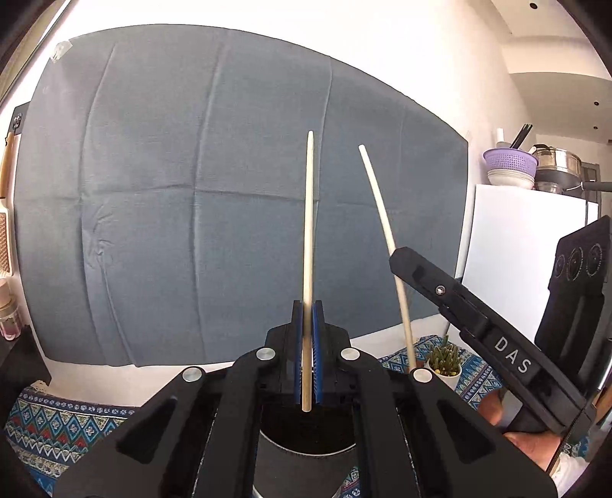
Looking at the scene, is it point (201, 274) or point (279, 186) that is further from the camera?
point (279, 186)

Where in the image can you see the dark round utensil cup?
(306, 448)

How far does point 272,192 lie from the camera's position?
367 millimetres

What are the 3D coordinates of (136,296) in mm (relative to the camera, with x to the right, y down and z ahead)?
(-264, 74, 298)

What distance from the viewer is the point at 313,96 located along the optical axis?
0.36 metres

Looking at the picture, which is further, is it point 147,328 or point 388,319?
point 388,319

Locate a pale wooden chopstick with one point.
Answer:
(308, 245)

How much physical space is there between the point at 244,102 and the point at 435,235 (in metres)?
0.58

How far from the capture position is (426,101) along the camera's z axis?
1.611ft

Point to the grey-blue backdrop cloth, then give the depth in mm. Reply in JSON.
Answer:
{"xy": [172, 211], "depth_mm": 302}

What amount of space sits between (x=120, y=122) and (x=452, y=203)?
833 millimetres

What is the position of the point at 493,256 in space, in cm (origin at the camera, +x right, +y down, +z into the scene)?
(65.6, 2.4, 62.9)

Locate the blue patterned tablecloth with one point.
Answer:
(46, 417)

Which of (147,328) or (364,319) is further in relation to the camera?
(364,319)

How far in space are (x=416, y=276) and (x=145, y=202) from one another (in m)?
0.34

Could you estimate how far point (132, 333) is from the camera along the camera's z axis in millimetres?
303

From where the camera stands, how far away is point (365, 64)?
15.23 inches

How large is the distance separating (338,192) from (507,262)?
658 millimetres

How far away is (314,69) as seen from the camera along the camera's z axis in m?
0.34

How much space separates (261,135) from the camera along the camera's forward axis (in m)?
0.34

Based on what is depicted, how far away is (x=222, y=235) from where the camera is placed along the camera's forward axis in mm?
345
